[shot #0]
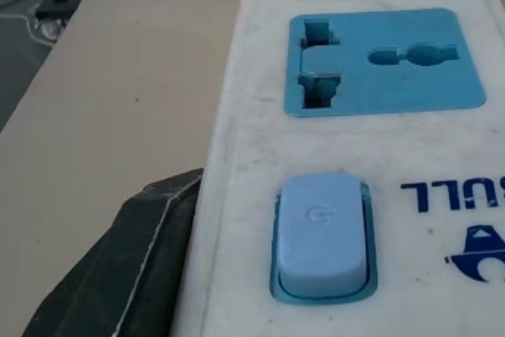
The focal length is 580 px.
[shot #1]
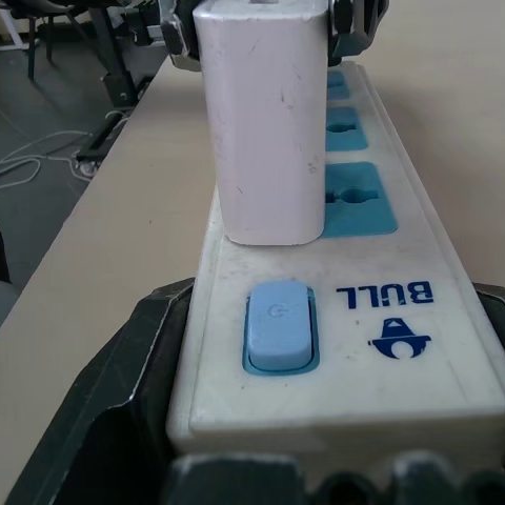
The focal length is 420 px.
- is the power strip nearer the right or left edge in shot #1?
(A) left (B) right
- B
